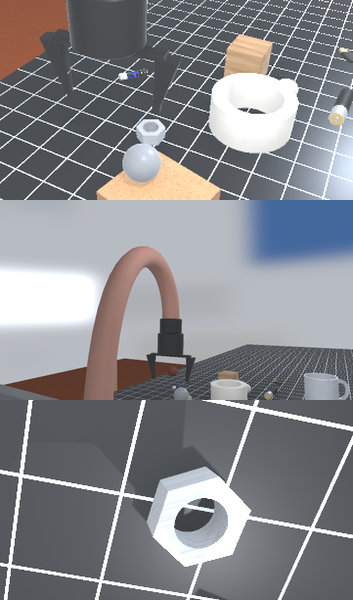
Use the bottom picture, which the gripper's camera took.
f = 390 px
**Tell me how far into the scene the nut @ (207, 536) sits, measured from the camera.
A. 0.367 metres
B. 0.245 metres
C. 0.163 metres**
C.

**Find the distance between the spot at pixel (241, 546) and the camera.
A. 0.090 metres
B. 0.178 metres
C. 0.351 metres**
B.

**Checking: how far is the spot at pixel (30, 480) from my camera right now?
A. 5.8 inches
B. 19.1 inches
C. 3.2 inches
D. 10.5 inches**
A.

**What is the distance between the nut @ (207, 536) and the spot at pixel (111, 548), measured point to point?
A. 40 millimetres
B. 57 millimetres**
A.

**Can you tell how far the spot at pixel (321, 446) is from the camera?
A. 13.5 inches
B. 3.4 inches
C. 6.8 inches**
C.

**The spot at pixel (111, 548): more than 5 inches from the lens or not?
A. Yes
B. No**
A.

